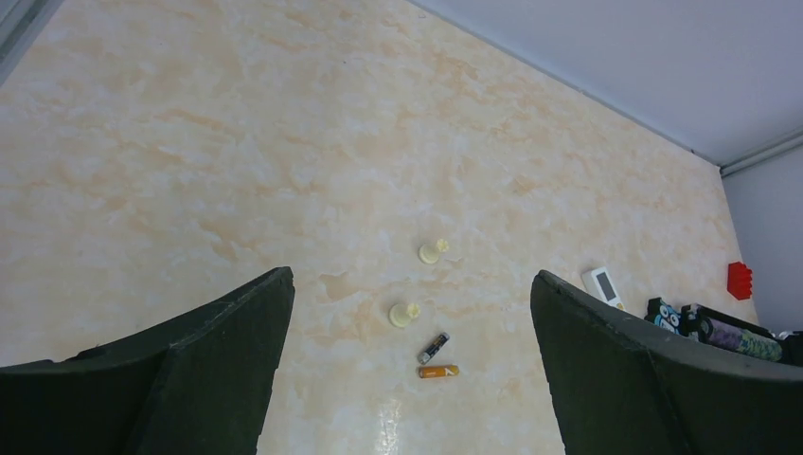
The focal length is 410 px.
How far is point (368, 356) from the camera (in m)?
0.406
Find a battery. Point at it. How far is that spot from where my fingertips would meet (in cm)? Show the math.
Where the fingertips would meet: at (408, 281), depth: about 14.9 cm
Battery: at (441, 338), depth: about 43.9 cm
Ahead = object depth - fingertip depth = 43.9 - 14.9 = 29.0 cm
Right of the fingertips: about 3.6 cm
Down from the fingertips: about 10.0 cm
Straight-line distance = sqrt(ahead^2 + right^2 + down^2) = sqrt(29.0^2 + 3.6^2 + 10.0^2) = 30.9 cm
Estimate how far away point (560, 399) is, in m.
0.120
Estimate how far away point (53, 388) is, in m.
0.051
